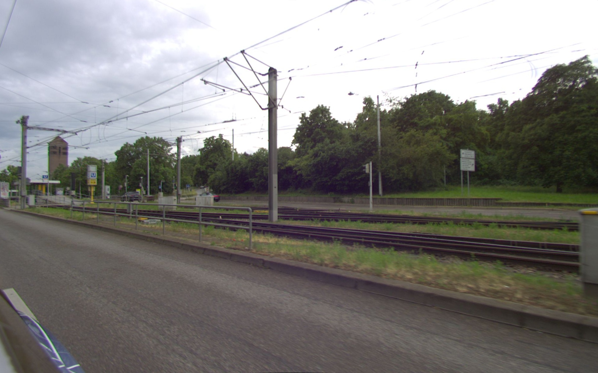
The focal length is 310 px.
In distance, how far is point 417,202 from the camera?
89.7ft

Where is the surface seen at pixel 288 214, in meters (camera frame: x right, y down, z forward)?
(-0.38, 1.92, 20.74)

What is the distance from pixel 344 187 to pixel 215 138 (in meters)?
36.7

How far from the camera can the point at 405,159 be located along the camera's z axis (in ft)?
101

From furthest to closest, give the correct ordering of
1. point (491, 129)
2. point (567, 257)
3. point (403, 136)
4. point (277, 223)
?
point (491, 129) → point (403, 136) → point (277, 223) → point (567, 257)

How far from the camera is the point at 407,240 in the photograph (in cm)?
905

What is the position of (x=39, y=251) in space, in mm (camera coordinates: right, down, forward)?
(-6650, 1682, 8112)

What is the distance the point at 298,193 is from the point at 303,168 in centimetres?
347

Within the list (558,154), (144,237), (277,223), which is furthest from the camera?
(558,154)

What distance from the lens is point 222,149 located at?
60.5 metres

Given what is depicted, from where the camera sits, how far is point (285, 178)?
132ft

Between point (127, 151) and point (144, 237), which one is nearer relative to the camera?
point (144, 237)

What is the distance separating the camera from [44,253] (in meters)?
7.80

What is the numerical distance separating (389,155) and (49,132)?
106ft

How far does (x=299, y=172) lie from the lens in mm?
40057

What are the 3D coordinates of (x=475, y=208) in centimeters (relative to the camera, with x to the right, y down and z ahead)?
(1387, 175, 2382)

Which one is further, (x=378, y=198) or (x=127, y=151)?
(x=127, y=151)

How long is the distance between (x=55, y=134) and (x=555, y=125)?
4478cm

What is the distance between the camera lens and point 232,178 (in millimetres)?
45984

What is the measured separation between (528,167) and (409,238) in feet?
90.3

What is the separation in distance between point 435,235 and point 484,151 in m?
42.1

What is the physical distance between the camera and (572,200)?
22.4 meters

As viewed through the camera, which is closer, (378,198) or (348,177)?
(378,198)
